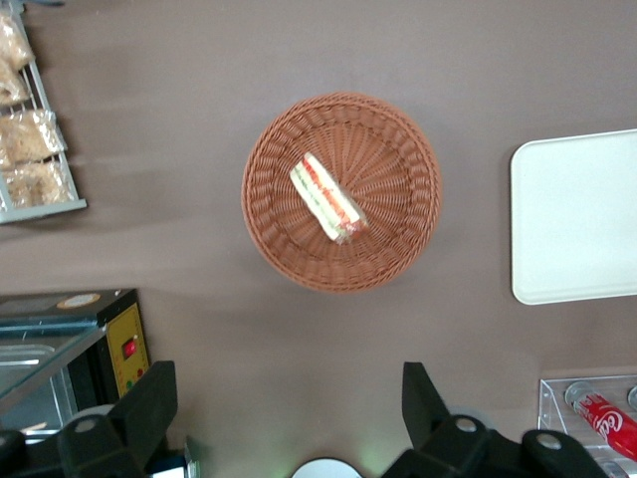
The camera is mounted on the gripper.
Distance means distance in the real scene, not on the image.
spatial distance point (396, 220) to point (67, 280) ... 57.8 cm.
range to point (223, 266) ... 65.6 cm.
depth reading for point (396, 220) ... 61.1 cm.
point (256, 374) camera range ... 70.0 cm.
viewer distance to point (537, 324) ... 65.6 cm.
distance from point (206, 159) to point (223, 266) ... 17.8 cm.
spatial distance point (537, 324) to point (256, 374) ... 50.1 cm.
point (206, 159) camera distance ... 61.7 cm.
